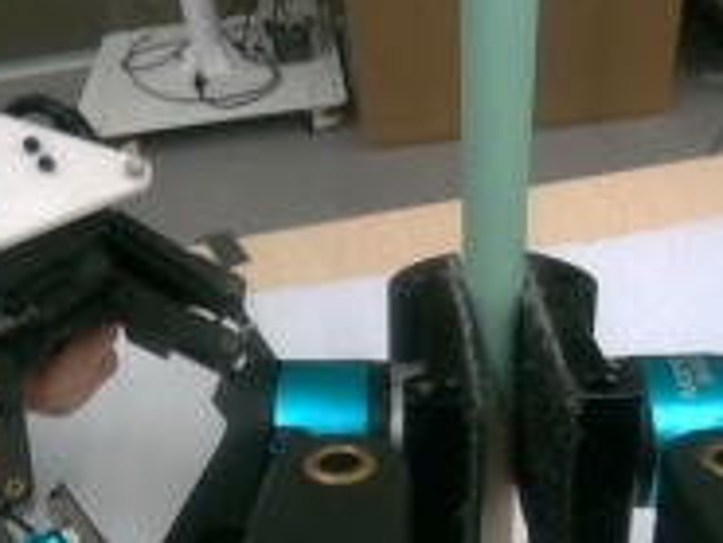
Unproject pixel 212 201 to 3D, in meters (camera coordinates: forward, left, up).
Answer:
(1.860, 0.318, 0.151)

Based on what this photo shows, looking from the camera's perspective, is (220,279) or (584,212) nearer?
(220,279)

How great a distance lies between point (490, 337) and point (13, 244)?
0.173 meters

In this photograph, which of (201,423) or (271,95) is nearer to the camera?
(201,423)

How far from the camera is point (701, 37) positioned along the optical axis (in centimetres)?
225.3

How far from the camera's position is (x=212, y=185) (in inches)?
75.21

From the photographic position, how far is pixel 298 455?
0.231ft

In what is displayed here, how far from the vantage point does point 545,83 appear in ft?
6.191

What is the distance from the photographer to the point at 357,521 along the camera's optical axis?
6.2 centimetres

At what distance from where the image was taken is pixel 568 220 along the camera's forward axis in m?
0.598

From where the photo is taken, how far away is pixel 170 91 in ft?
7.103

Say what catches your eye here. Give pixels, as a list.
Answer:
- mint-green spatula (502, 64)

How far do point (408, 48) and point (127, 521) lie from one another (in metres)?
1.549

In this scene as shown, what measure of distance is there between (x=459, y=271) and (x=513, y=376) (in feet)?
0.049

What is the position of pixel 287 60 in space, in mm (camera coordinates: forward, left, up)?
(2212, 188, 542)

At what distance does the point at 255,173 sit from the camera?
1930mm

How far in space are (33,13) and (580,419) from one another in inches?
108.04

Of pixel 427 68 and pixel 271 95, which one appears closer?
pixel 427 68
